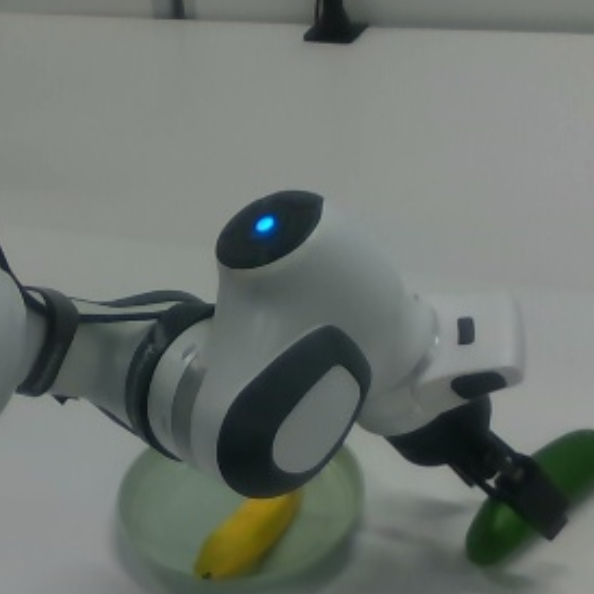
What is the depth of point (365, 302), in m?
0.774
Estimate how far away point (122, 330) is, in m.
0.829
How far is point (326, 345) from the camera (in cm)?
75.9
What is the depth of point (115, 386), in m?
0.831
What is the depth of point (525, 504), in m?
0.873
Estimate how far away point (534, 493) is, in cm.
87.6
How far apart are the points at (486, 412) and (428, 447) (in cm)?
4.8
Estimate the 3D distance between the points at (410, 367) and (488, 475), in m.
0.131
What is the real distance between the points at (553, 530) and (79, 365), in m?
0.367
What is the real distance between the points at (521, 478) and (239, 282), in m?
0.254
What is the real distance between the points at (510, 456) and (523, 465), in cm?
4.3
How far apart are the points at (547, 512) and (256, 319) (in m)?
0.281
